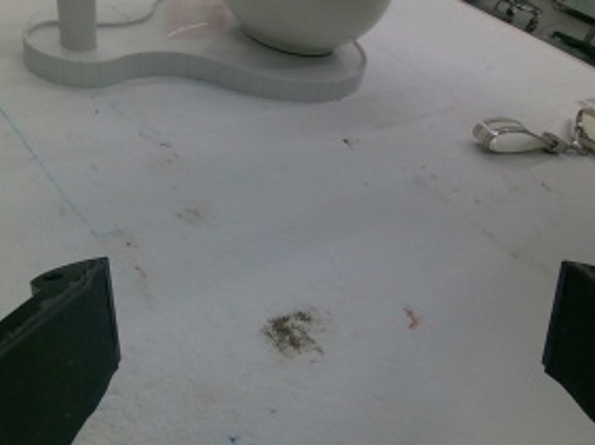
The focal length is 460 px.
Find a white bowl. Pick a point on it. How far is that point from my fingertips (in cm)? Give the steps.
Where the fingertips would meet: at (324, 283), depth ≈ 11.4 cm
White bowl: at (304, 26), depth ≈ 30.3 cm
Ahead = object depth - fingertip depth = 30.3 - 11.4 = 18.9 cm
Right of the fingertips ≈ 0.3 cm
Down from the fingertips ≈ -15.8 cm
Straight-line distance = √(ahead² + right² + down²) = √(18.9² + 0.3² + (-15.8)²) = 24.6 cm
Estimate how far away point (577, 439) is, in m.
0.174
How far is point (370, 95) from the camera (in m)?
0.352
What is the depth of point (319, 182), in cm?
25.3
